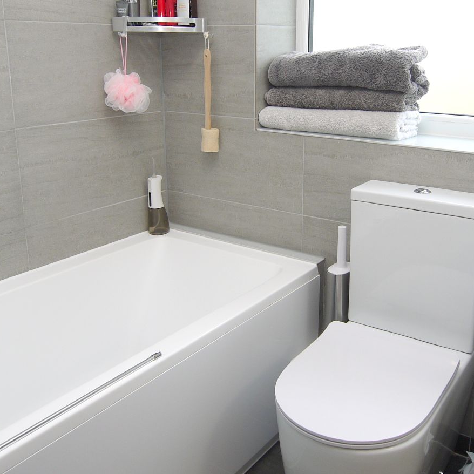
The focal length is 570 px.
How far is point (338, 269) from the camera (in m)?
1.762
